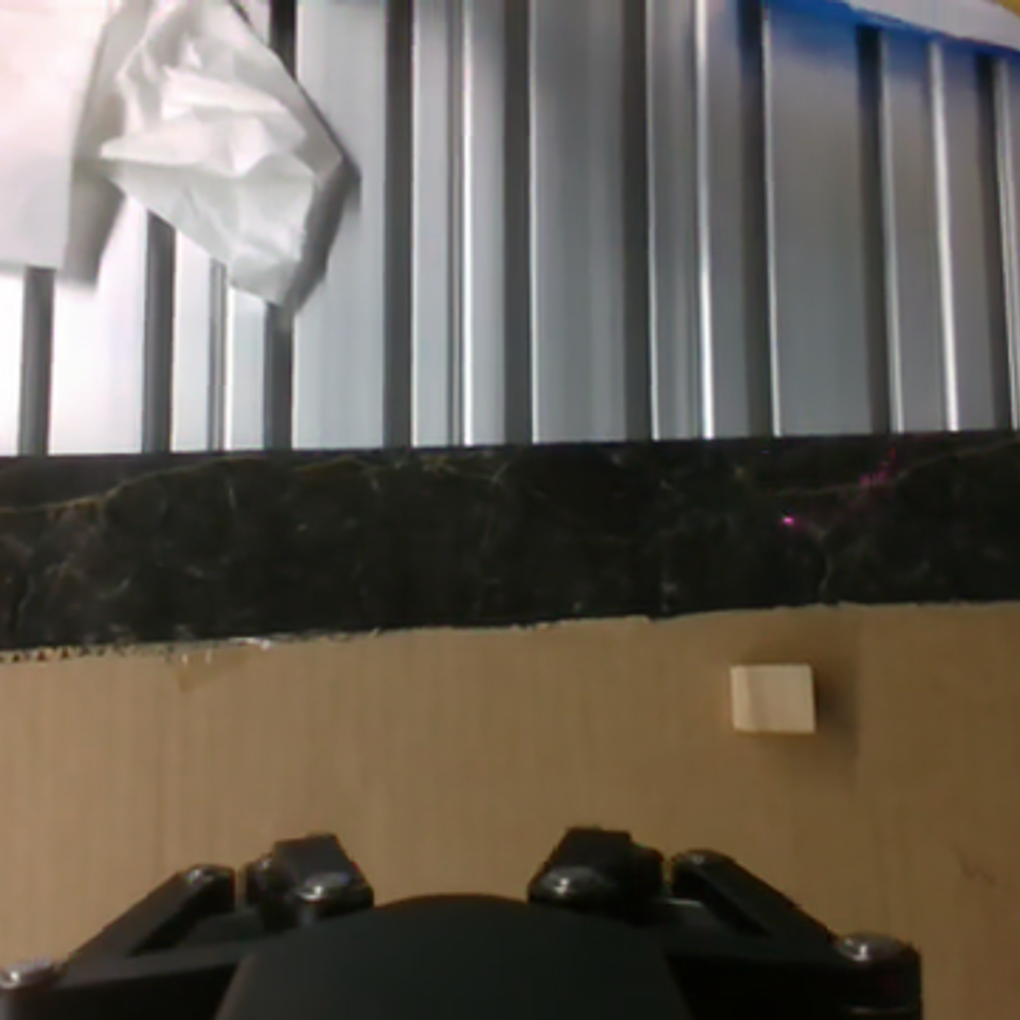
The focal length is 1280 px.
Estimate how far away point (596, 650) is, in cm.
40.4
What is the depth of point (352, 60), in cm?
43.7
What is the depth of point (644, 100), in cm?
43.5
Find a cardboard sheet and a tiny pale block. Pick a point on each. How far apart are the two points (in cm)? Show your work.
Cardboard sheet: at (267, 766), depth ≈ 39.9 cm
Tiny pale block: at (777, 698), depth ≈ 38.2 cm
Offset in the image plane ≈ 15.7 cm
Depth offset = 39.9 − 38.2 = 1.7 cm
Total distance = √(offset in the image plane² + depth offset²) = √(15.7² + 1.7²) = 15.8 cm
